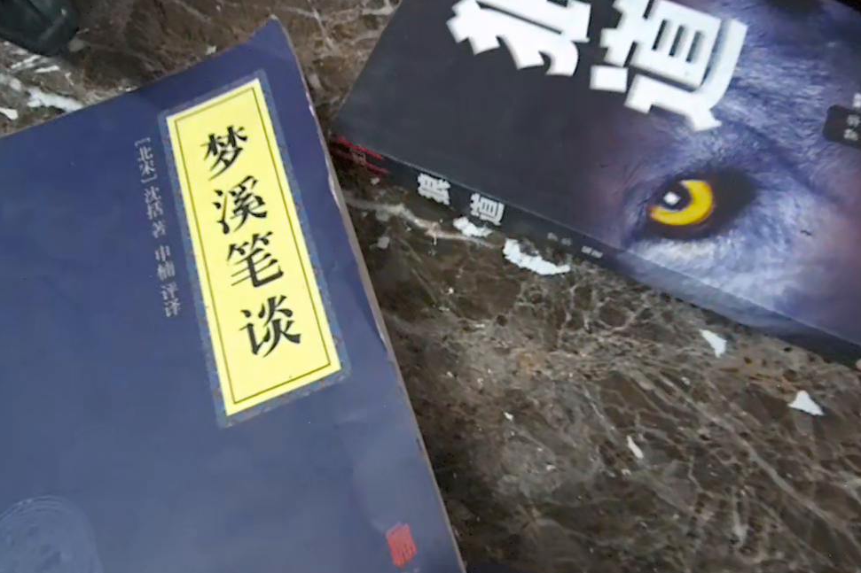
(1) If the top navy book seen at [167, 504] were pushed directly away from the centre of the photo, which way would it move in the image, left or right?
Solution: left
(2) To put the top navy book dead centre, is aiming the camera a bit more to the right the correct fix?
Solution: no
